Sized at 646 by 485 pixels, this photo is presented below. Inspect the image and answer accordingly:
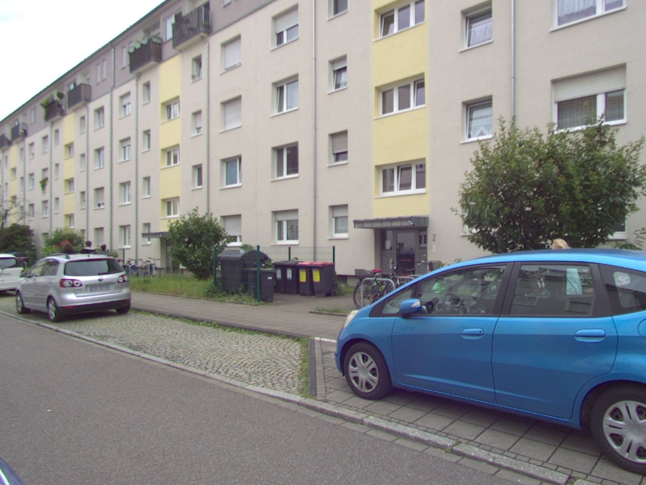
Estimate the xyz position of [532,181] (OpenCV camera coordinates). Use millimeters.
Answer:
(3997, -1131, 8371)

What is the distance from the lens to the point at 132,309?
1283 centimetres

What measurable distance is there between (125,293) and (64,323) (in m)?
1.45

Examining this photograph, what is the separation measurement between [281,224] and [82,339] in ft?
38.8

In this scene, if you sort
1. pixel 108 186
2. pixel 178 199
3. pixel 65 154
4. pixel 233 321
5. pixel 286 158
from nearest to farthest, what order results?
1. pixel 233 321
2. pixel 286 158
3. pixel 178 199
4. pixel 108 186
5. pixel 65 154

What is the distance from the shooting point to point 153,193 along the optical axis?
27532 millimetres

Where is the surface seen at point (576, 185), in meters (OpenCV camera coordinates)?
(4.50, -0.97, 7.74)

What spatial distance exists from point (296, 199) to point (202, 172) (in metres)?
7.43

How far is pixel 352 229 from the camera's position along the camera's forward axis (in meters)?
16.7

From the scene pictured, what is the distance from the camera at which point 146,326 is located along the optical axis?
10276 mm

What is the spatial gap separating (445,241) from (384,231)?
2691mm

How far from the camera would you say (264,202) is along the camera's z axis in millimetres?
20297

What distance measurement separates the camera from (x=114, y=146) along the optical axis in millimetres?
31500

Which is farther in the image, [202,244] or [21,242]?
[21,242]

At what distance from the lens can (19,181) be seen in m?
47.2

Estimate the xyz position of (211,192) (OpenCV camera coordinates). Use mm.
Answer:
(-5473, -2402, 23286)

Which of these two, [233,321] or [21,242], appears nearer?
[233,321]

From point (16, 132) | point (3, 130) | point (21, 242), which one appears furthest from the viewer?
point (3, 130)

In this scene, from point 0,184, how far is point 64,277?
50.5 m

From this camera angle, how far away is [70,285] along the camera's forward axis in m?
11.2

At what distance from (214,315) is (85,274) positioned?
10.7ft

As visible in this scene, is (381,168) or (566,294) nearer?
(566,294)

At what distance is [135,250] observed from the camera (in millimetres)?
28923
